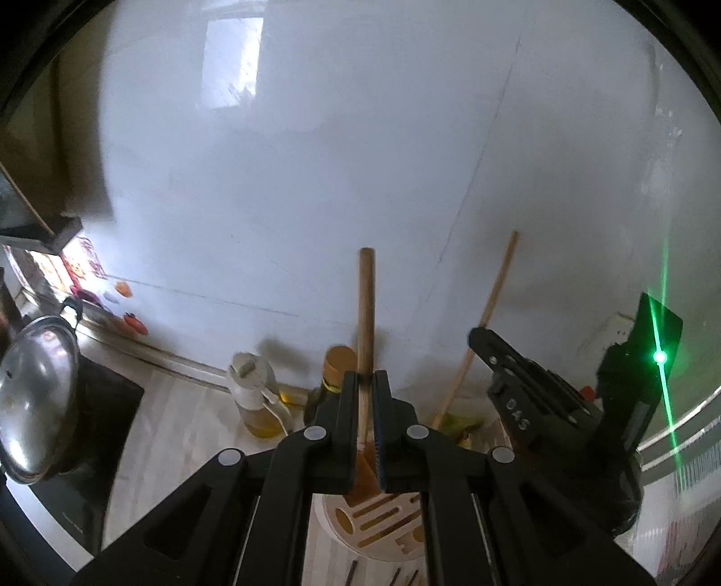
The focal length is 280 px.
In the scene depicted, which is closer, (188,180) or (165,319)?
(188,180)

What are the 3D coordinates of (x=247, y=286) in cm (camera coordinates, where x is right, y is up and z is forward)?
(-11.8, 2.0, 26.6)

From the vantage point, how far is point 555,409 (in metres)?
0.097

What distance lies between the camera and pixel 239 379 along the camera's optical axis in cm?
28.7

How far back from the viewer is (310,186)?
0.185m

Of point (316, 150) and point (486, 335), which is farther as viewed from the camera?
point (316, 150)

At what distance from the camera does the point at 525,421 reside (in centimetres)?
10.7

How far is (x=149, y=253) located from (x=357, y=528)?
0.350 metres

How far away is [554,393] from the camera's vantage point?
10.2 cm

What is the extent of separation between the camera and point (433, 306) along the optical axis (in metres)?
0.263

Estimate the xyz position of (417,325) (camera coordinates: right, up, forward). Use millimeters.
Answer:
(58, -21, 286)

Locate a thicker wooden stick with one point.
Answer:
[365,311]

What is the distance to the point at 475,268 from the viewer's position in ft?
0.739

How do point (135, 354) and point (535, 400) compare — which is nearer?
point (535, 400)

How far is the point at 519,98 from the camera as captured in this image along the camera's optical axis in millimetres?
116

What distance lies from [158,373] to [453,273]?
0.529 meters

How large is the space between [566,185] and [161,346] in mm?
591

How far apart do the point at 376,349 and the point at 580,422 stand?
0.249 metres
